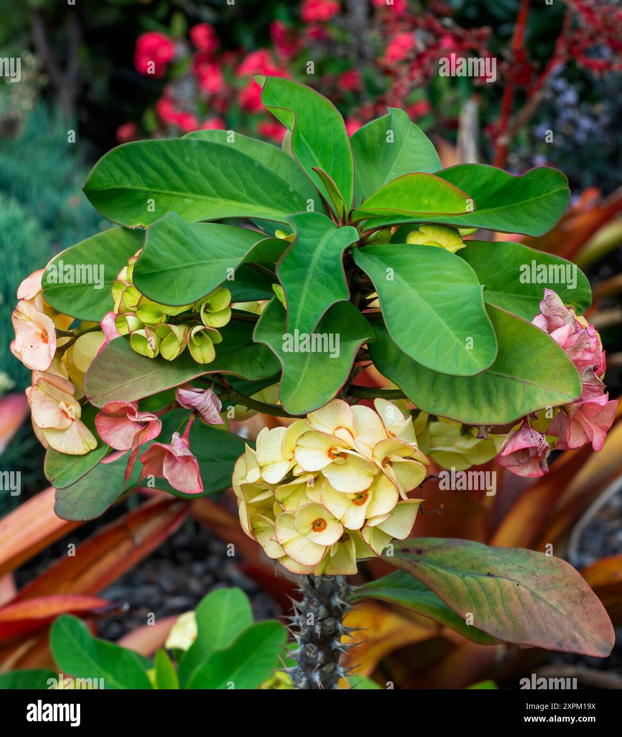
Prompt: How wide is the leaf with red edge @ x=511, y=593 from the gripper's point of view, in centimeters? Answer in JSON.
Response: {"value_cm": 5}

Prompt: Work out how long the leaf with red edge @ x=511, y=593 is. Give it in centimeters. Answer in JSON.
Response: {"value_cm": 13}

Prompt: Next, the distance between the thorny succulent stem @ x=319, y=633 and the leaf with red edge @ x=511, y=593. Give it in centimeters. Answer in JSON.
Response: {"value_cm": 13}

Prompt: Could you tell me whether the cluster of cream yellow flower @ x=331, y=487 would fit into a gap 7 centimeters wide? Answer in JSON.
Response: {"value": false}

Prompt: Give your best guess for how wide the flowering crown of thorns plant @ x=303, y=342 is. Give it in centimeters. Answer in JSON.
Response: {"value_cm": 30}

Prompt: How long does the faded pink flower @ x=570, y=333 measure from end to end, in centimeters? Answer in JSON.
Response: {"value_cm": 5}

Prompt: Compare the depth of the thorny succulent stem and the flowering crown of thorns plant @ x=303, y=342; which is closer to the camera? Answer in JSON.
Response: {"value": "flowering crown of thorns plant"}

